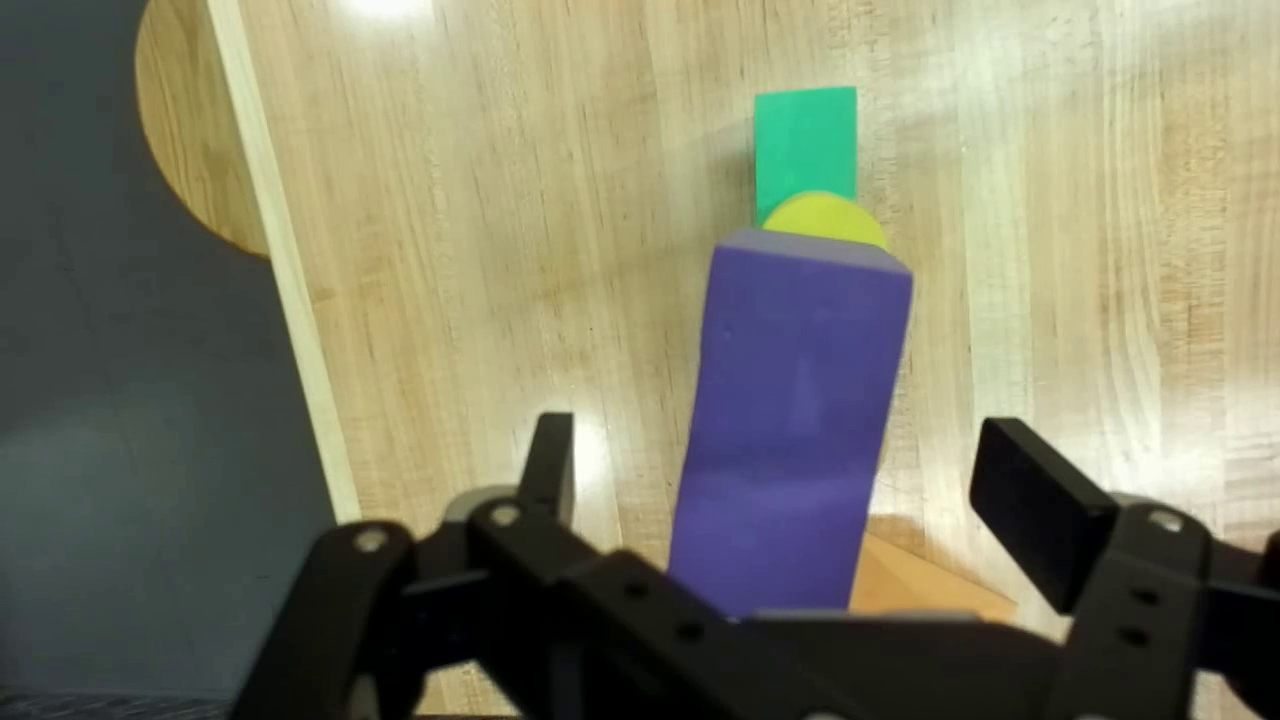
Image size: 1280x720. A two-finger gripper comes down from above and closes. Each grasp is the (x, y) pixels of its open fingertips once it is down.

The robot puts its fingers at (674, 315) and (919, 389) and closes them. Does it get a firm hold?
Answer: Yes

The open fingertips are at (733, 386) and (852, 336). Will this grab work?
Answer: No

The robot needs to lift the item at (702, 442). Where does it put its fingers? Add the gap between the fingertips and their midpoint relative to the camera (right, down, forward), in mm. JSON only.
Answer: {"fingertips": [[658, 374], [921, 423]], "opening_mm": 59, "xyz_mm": [33, 9, 166]}

